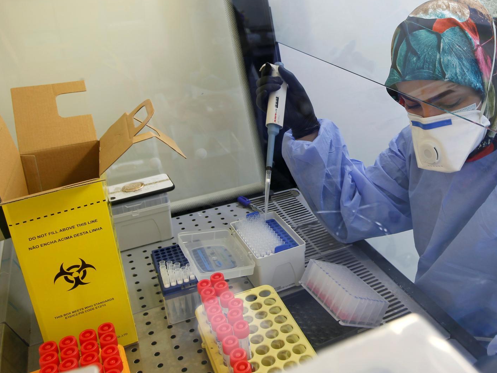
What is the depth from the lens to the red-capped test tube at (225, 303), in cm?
78.1
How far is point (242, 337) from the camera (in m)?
0.688
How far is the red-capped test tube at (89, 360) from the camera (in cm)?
67.1
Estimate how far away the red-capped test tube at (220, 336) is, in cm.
71.6
